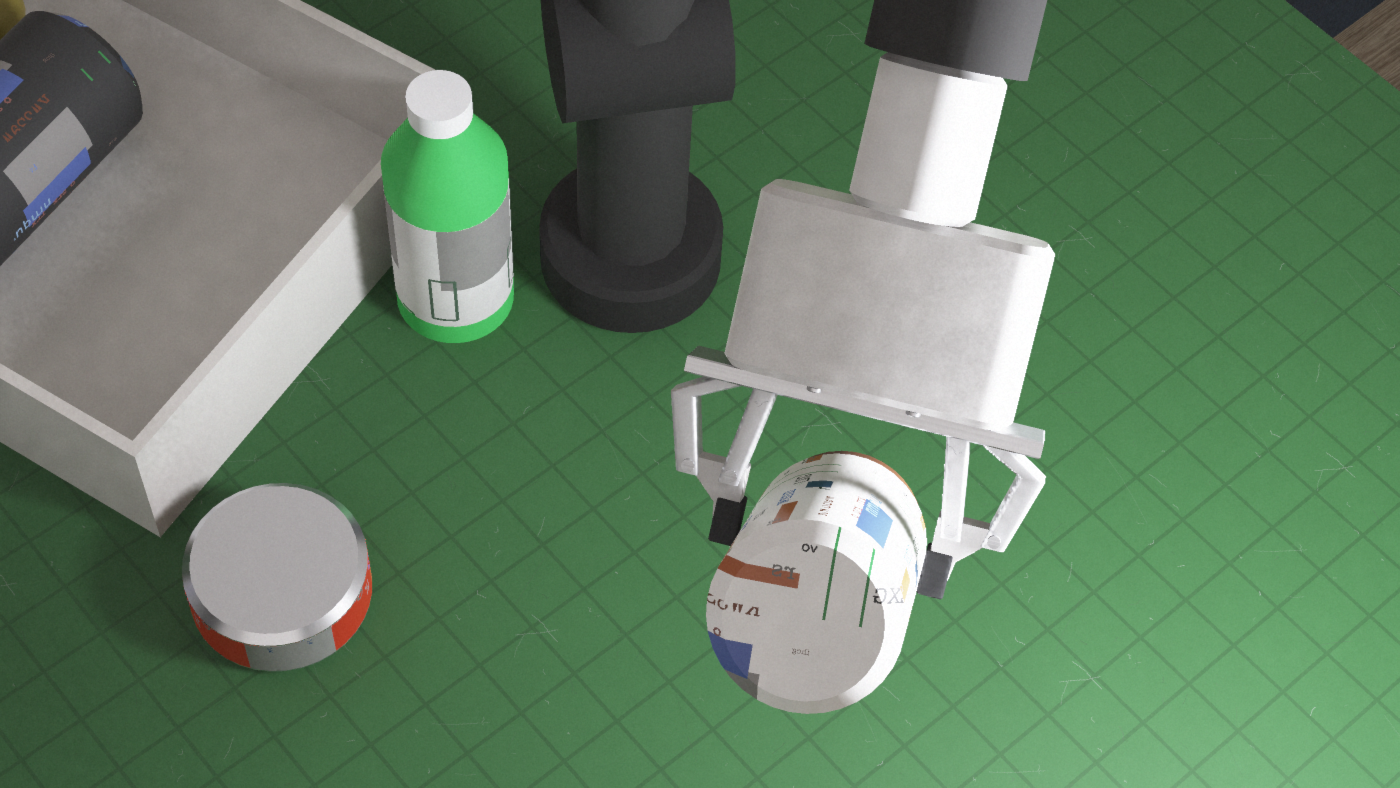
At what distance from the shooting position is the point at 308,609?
1.072 metres

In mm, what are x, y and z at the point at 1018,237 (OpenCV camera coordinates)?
(106, -52, 786)

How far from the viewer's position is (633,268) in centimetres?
118.0

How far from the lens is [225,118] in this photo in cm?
126.1

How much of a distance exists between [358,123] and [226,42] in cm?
8.7

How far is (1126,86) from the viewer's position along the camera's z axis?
1.302 metres

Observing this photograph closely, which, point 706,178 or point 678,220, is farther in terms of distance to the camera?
point 706,178

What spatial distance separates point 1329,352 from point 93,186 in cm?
64.7

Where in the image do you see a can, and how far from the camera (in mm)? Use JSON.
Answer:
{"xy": [277, 577], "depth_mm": 1080}

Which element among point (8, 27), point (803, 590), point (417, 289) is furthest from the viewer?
point (8, 27)

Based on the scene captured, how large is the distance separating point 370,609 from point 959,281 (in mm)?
439

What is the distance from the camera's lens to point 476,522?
113.9 centimetres

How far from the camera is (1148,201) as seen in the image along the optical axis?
4.133 ft

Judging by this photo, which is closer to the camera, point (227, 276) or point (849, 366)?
point (849, 366)

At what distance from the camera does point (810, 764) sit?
1079 mm

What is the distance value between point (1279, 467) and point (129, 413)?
57.0cm

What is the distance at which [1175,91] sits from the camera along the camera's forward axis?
4.269 ft

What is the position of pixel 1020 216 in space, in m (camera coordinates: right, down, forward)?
(0.170, -0.094, 1.251)
